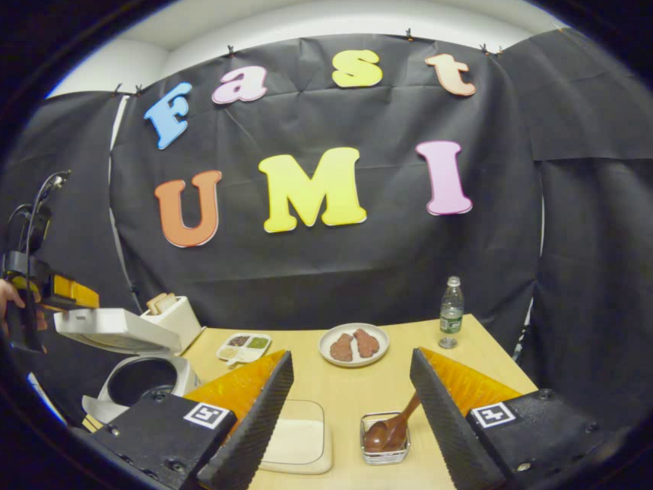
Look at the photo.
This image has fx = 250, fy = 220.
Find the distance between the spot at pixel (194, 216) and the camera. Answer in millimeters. Approx. 850 mm.
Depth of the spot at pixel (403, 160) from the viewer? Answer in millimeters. Approx. 810 mm.
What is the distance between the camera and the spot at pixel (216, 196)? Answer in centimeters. Approx. 84.7 cm.
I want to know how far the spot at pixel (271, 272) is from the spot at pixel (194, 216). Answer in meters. Approx. 0.402 m.
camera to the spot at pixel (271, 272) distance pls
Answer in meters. Approx. 0.863 m.
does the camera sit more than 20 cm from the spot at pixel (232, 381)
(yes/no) No.
